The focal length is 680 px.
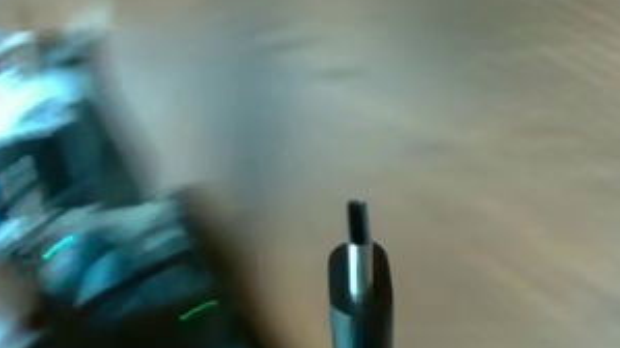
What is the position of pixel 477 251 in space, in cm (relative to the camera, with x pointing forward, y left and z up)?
(23.7, -6.1, -2.8)

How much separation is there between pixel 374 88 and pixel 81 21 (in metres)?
0.708

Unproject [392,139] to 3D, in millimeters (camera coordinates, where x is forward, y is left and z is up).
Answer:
(279, -35, 14)

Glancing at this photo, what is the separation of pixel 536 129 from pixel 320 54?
147 millimetres

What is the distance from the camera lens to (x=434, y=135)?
25.2cm

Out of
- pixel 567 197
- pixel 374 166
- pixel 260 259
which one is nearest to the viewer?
pixel 567 197

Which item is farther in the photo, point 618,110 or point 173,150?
point 173,150

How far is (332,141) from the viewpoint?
329 mm

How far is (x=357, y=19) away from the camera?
0.290 meters

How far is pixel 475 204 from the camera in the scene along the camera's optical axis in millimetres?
234

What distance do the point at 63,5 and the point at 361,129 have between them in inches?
27.67

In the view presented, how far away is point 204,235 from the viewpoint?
0.538 m

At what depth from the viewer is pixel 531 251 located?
21.1cm

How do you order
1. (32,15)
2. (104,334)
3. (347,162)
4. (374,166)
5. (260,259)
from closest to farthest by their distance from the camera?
1. (374,166)
2. (347,162)
3. (104,334)
4. (260,259)
5. (32,15)

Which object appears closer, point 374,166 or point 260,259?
point 374,166

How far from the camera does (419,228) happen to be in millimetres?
270

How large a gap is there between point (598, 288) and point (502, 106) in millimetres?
65

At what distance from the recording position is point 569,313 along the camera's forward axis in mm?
200

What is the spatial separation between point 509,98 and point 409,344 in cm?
12.7

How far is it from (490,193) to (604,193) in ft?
0.160

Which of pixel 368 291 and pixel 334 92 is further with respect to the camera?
pixel 334 92

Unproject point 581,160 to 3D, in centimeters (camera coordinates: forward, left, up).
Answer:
(18.8, -7.9, 0.4)

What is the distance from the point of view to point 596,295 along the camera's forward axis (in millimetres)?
189
